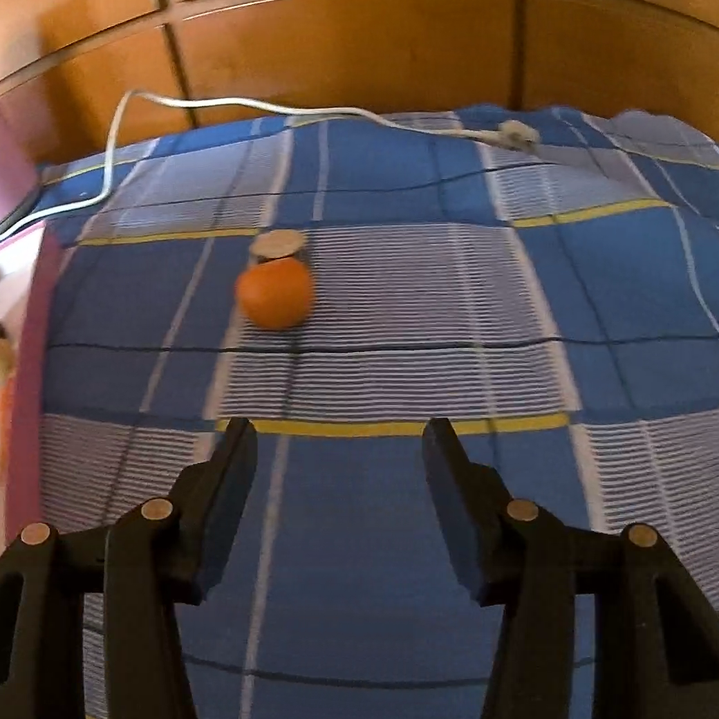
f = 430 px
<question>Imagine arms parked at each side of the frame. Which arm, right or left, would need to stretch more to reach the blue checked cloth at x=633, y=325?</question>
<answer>left</answer>
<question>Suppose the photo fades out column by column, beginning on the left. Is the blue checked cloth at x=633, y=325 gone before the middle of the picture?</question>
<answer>no</answer>
